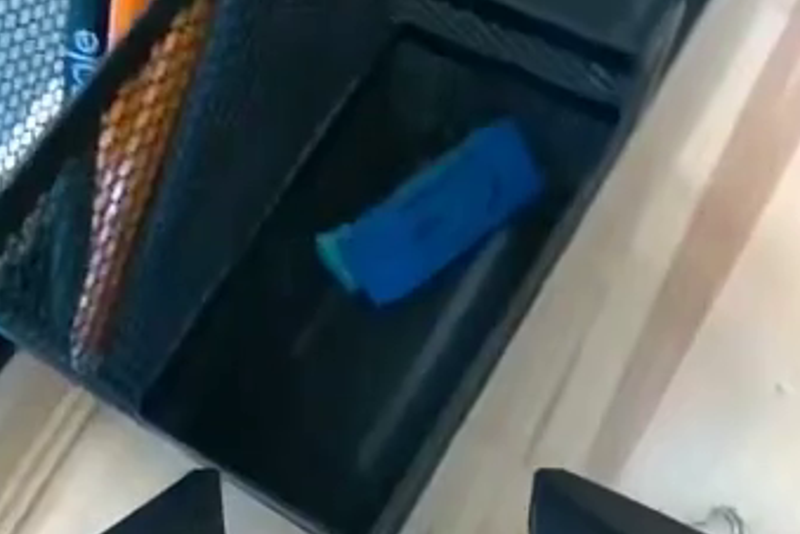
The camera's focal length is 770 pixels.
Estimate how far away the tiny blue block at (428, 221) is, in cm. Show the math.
Actual size ~ 5.6 cm
Edge pixels: (337, 282), (534, 151)
Size in the image = sqrt((534 - 337)**2 + (282 - 151)**2) = 237 px
Depth = focal length * actual size / size in the image = 770 * 5.6 / 237 = 18.2 cm
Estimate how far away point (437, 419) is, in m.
0.17
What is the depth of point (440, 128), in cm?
18.4
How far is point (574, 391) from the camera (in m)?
0.17
